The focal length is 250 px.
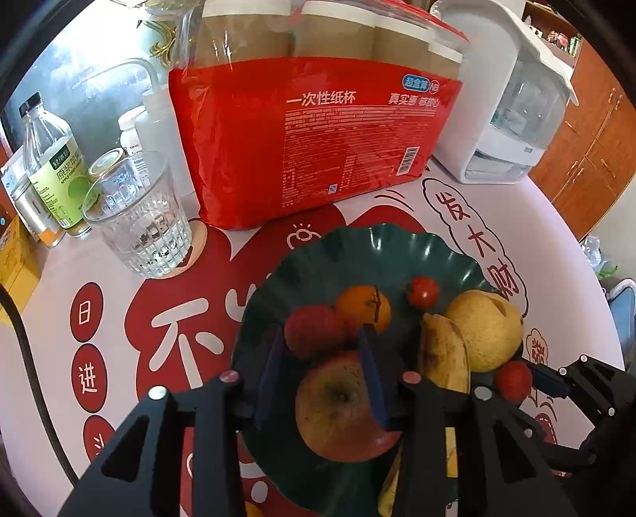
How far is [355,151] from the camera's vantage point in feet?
0.635

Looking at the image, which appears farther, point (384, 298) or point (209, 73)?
point (384, 298)

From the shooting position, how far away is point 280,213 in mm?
216

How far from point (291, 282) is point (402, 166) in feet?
0.611

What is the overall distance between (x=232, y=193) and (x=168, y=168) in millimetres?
56

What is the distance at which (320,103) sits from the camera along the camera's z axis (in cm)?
13.7

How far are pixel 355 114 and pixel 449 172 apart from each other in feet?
0.757

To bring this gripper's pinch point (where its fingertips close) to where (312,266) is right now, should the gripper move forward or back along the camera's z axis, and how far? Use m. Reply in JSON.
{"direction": "forward", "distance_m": 0.052}

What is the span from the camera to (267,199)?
19.4 centimetres

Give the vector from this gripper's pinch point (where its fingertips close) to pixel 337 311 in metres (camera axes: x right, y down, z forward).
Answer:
(0.013, -0.008, 0.025)

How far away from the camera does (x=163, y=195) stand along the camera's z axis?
0.483ft

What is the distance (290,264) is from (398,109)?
160 millimetres

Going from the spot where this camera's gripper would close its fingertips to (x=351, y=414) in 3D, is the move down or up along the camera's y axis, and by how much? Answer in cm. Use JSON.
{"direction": "down", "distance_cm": 3.2}

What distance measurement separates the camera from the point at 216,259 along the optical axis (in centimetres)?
20.3

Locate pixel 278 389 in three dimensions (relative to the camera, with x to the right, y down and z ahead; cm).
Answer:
(-2.4, 7.5, 13.9)

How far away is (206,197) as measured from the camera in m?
0.181

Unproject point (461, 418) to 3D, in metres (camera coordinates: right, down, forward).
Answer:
(0.049, 0.050, 0.060)

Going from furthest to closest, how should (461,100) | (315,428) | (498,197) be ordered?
(498,197)
(461,100)
(315,428)

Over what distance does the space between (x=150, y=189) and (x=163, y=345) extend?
11.7 centimetres

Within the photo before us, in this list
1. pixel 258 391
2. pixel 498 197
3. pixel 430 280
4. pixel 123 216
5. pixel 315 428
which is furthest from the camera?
pixel 498 197

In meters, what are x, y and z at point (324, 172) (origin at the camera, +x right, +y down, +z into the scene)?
(0.007, -0.083, 0.197)

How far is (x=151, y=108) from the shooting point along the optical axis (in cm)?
15.0

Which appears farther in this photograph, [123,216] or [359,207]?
[359,207]

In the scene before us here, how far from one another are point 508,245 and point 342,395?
30.7 centimetres

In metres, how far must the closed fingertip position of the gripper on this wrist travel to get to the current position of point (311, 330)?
0.003

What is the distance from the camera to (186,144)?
0.136m

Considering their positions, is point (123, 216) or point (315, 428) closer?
point (315, 428)
